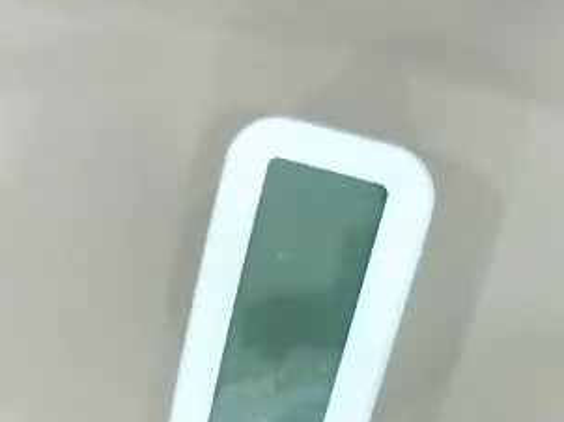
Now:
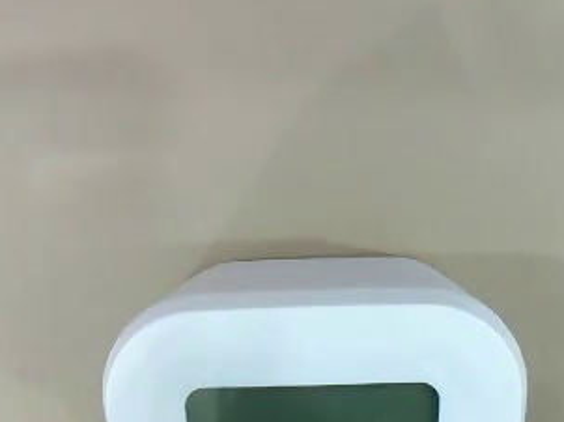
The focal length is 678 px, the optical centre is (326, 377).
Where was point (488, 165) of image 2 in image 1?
[424, 106]
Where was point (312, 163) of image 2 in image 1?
[327, 88]
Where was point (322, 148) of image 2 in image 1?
[334, 80]
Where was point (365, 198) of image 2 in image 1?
[352, 112]
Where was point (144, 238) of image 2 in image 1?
[226, 110]
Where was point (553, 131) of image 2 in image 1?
[465, 94]
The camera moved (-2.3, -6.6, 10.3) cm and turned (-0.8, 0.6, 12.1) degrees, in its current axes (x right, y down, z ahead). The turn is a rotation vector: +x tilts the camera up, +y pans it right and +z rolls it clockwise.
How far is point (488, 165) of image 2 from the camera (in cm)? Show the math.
In image 1: (424, 106)
Lens distortion: too large to triangulate
Depth by eye ≈ 13.8 cm
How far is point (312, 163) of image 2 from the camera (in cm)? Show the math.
In image 1: (327, 88)
Lens distortion: too large to triangulate
Depth by eye ≈ 13.8 cm
